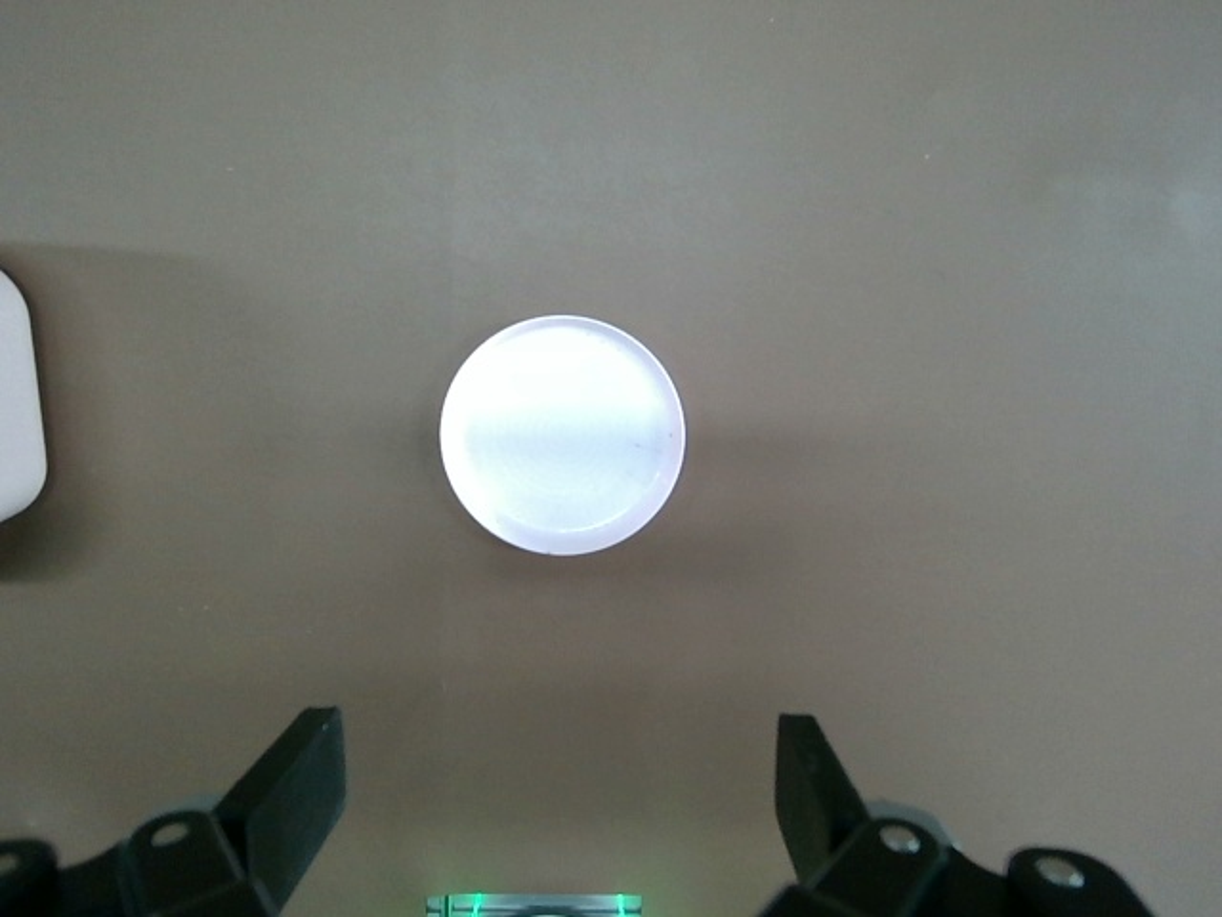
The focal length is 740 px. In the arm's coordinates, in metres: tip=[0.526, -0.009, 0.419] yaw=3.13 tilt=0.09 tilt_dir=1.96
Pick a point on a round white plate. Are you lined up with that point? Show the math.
Round white plate: pixel (562, 415)
Spot straight below the gripper: (577, 433)
Error right in the image ≈ -0.012 m
Error up in the image ≈ 0.014 m
Image right, in the arm's axes = (cos(yaw), sin(yaw)) = (cos(3.13), sin(3.13)) = (-1.000, 0.012)
Image up, in the arm's axes = (-sin(yaw), cos(yaw)) = (-0.012, -1.000)
Move = error right × image right + error up × image up = -0.012 × (-1.000, 0.012) + 0.014 × (-0.012, -1.000) = (0.012, -0.014) m
Goal = tip + move = (0.526, -0.009) + (0.012, -0.014) = (0.538, -0.023) m
Distance to move = √(0.012² + (-0.014)²) = 0.018 m
Lined up (within 0.02 m)? 0.018 < 0.02, so yes
